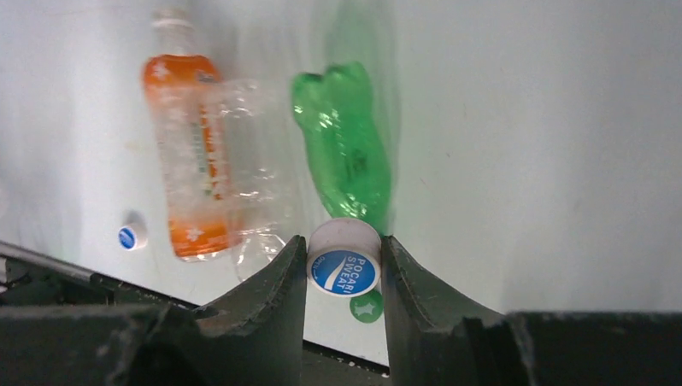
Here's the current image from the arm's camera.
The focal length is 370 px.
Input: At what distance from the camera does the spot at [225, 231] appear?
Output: The spot at [225, 231] lies at roughly 324 millimetres from the camera.
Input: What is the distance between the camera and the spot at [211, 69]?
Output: In this image, the depth of the spot at [211, 69] is roughly 324 millimetres.
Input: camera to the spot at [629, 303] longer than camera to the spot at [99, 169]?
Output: No.
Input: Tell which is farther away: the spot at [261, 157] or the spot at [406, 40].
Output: Of the spot at [261, 157] and the spot at [406, 40], the one farther from the camera is the spot at [261, 157].
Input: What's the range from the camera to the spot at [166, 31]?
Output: Judging by eye, the spot at [166, 31] is 318 millimetres from the camera.
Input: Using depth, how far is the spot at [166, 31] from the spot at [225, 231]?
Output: As the crow flies, the spot at [166, 31] to the spot at [225, 231] is 180 millimetres.
